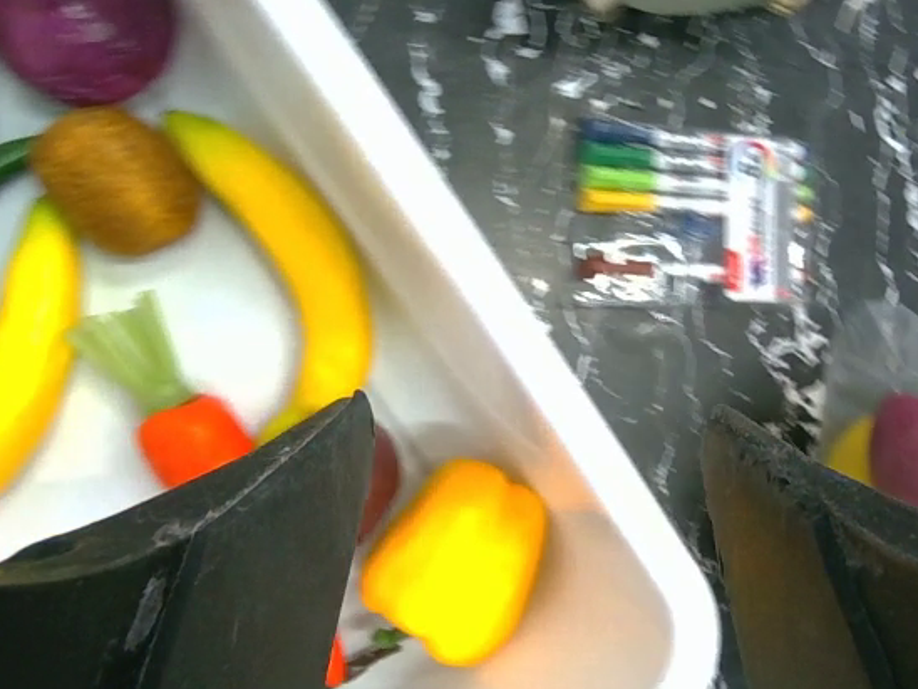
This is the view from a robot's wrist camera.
The lateral correction needed for the white bin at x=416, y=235 is to the left.
The arm's lateral step to align the jaws with the yellow pepper is 1.4 inches to the left.
The depth of the white bin is 9.0 inches.
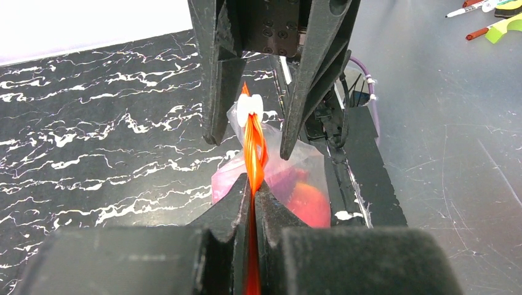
The depth of the red-orange zipper at x=252, y=148 is 4.9 inches.
